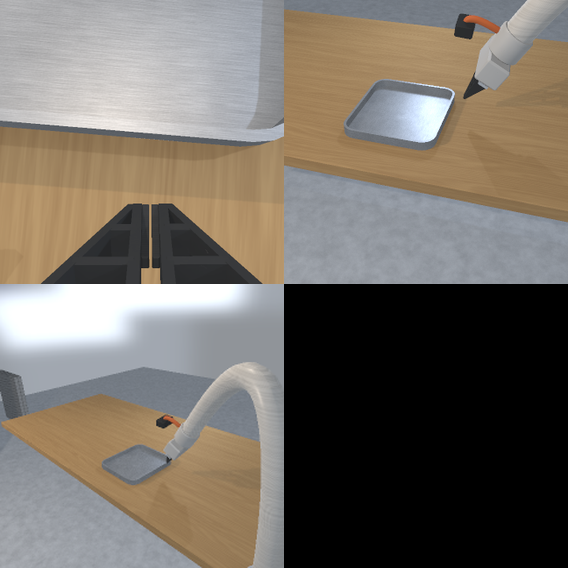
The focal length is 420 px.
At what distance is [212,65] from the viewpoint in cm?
20.1

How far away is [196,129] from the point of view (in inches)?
7.09

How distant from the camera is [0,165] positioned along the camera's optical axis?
19.4 cm

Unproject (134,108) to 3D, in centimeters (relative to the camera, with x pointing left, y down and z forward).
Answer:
(0.3, -1.6, 19.7)

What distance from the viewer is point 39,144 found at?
19.6 cm

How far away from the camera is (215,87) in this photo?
20.0cm

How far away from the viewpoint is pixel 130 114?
197mm

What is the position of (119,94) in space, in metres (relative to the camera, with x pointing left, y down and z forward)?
(0.011, -0.022, 0.197)

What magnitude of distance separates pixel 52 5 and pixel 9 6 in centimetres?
2.0

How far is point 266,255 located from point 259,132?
0.195 feet

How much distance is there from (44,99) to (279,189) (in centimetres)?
11.8

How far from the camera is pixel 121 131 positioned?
180 millimetres

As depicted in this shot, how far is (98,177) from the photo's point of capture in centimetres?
19.6

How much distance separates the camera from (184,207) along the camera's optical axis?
7.72 inches

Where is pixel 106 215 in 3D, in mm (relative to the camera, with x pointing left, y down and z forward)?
(16, 34, 194)
